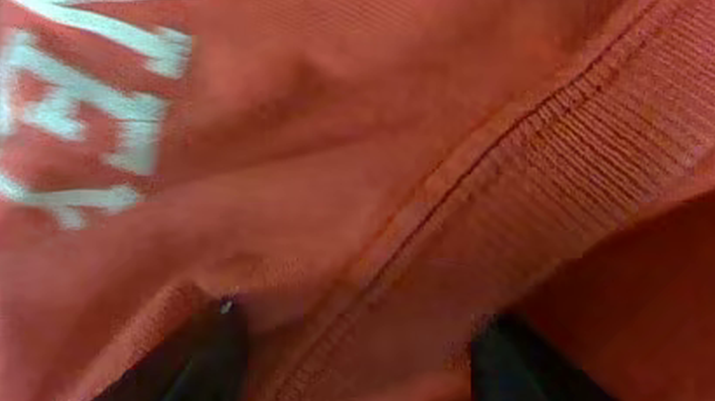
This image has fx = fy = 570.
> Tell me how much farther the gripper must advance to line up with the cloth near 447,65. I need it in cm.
2.3 cm
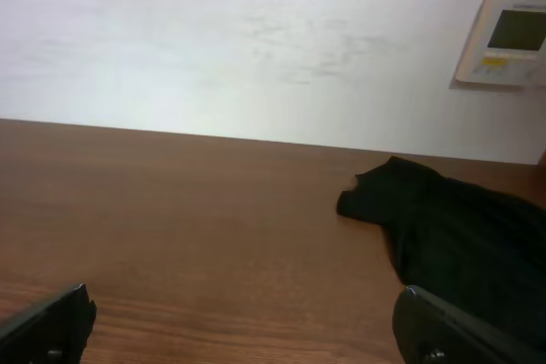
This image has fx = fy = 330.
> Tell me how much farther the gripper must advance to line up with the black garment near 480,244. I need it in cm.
23.4 cm
